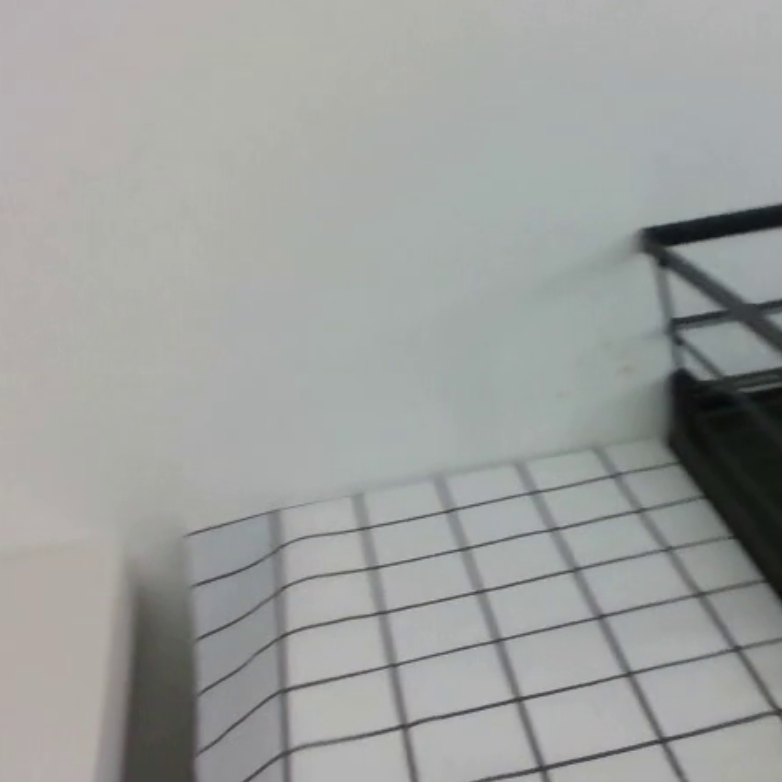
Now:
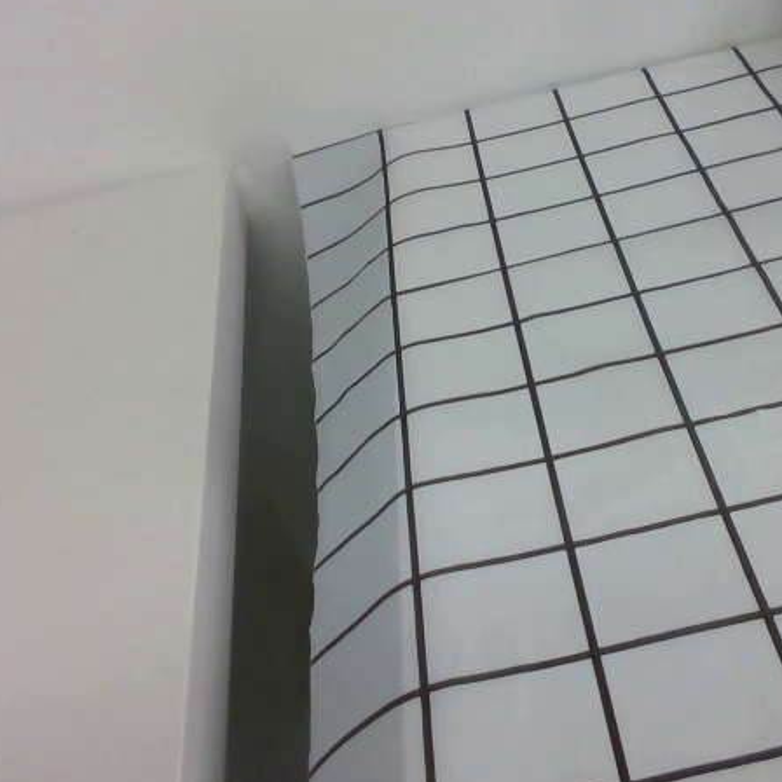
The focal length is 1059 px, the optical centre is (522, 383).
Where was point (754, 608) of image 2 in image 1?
out of view
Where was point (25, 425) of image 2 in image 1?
out of view
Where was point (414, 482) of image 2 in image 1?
out of view
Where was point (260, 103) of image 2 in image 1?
[161, 484]
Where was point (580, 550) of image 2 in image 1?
out of view
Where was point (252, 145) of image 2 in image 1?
[146, 521]
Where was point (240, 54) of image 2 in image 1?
[147, 442]
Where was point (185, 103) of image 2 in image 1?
[86, 483]
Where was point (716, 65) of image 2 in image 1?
[584, 464]
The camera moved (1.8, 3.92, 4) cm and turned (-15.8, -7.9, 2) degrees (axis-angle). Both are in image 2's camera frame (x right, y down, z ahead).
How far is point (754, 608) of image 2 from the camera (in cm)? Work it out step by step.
In image 1: out of view, so can't triangulate
Depth by eye ≈ 29.2 cm
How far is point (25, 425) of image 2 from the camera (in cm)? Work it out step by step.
In image 1: out of view, so can't triangulate
Depth by eye ≈ 40.4 cm
